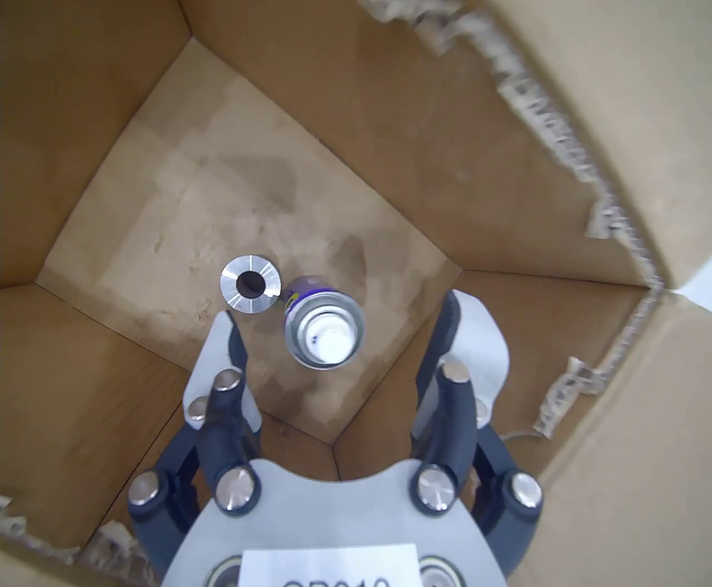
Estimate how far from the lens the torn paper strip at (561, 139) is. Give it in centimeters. 9.3 cm
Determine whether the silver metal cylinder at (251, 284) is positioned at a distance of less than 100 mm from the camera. no
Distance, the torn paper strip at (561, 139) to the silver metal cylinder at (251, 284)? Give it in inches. 7.6 in
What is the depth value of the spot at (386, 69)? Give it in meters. 0.111 m
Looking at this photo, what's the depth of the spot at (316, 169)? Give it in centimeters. 21.5 cm
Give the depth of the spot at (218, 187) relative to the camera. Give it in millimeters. 202 mm
